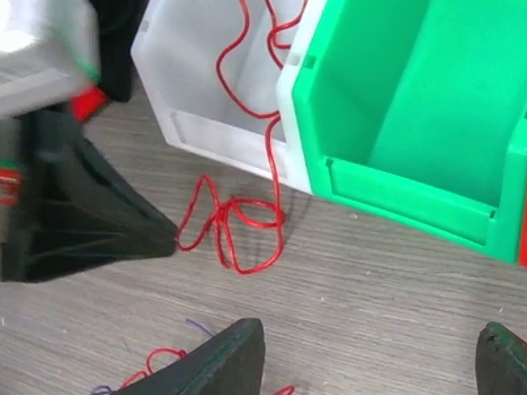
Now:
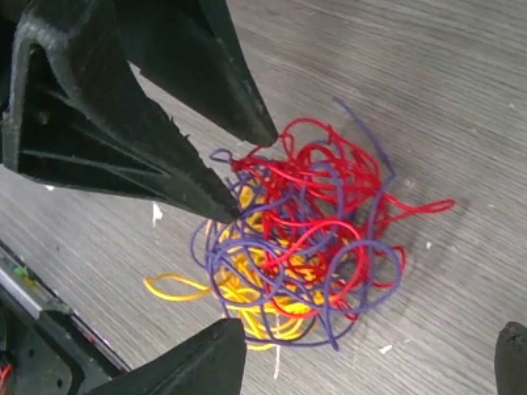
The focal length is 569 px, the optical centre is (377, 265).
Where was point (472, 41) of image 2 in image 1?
[283, 253]
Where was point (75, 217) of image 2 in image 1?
out of view
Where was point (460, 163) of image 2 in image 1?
[295, 352]
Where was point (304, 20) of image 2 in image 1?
hidden
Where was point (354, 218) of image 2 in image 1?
out of view
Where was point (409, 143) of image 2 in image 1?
hidden
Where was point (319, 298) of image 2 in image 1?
out of view
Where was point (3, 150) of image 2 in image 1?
moved
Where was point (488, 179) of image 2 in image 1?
[318, 361]
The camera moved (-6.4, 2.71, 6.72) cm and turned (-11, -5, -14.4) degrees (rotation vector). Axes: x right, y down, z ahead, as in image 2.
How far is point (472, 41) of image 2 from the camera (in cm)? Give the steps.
In image 1: (283, 253)
Lens distortion: small
With the camera's turn undone = (283, 253) rotated by (11, 5, 14.4) degrees = (351, 126)
Shift in x = 351 - 472 = -121 px
Pixels from centre = 351 - 377 = -26 px
Depth = (focal length * move right - pixels from centre * move ahead) / shift = (569 * (-6.4) - (-26) * 6.72) / (-121) = (-3641.6 - (-174.72)) / (-121) = -3466.88 / (-121) = 28.7 cm
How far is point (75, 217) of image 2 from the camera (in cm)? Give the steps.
In image 1: out of view, so can't triangulate
Depth ~ 41.9 cm
